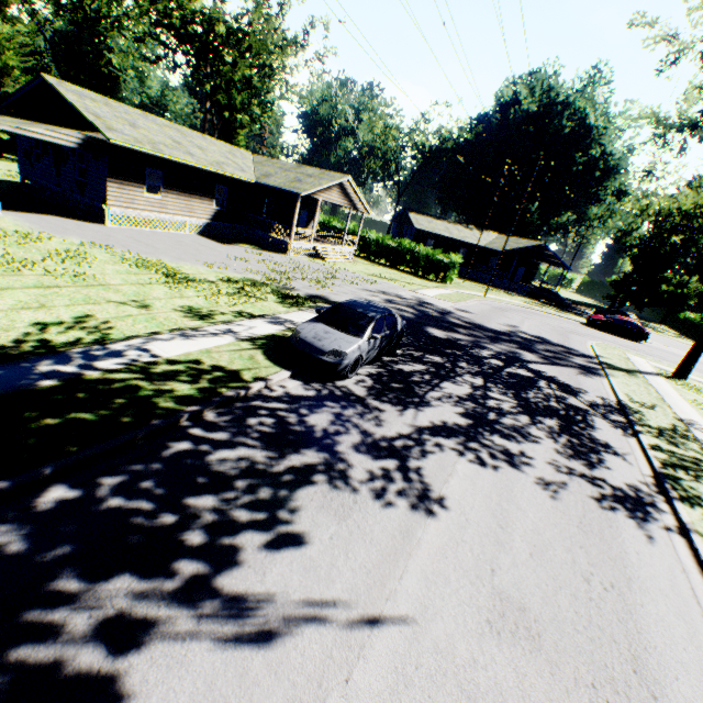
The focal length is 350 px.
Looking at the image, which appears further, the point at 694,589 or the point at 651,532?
the point at 651,532

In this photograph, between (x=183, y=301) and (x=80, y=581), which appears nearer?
(x=80, y=581)

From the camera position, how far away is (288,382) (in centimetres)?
862

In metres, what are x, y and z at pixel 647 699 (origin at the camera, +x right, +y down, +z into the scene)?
(3.35, 3.93, 3.98)

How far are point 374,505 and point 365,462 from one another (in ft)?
3.29

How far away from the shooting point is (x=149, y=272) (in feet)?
45.7

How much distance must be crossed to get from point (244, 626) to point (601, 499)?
24.3 feet

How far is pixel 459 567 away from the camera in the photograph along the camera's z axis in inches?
195

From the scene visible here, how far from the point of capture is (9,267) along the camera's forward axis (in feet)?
35.1

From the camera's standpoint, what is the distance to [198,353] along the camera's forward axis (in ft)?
28.2

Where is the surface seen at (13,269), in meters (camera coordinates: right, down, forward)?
(-10.32, -2.50, 10.74)

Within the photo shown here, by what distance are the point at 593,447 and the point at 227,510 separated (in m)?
9.57

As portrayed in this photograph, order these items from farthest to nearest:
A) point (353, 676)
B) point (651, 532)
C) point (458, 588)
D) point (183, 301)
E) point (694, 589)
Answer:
1. point (183, 301)
2. point (651, 532)
3. point (694, 589)
4. point (458, 588)
5. point (353, 676)

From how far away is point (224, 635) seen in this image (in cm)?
351

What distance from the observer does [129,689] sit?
118 inches

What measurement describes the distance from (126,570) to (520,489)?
6.60 metres

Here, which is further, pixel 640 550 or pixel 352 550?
pixel 640 550

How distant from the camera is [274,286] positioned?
17.0 metres

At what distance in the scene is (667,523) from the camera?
7211 mm

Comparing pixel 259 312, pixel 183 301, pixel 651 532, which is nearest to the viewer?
pixel 651 532

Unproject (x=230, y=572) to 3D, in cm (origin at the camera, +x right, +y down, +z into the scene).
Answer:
(-141, 257, 408)

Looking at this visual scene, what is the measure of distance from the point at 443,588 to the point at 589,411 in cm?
1031

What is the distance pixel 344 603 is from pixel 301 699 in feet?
3.23
